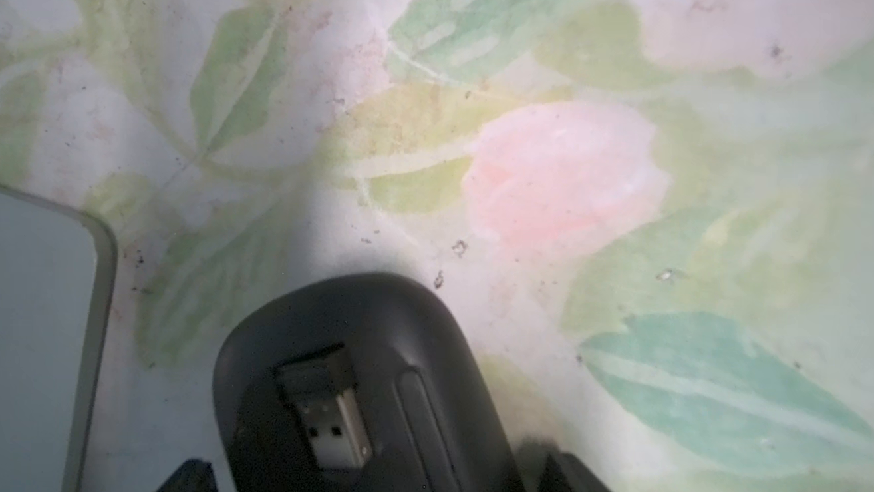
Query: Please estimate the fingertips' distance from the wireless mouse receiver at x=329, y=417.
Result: 2.8 cm
